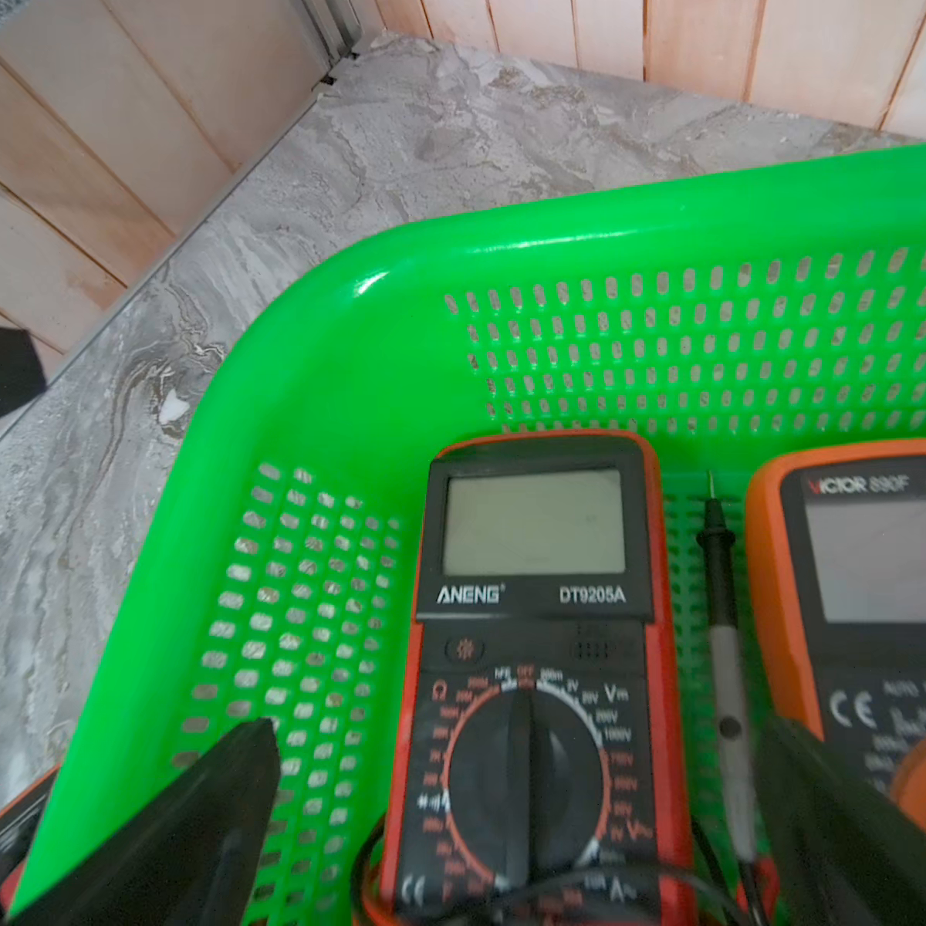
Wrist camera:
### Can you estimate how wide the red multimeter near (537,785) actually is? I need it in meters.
0.082 metres

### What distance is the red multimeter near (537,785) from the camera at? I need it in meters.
0.143 metres

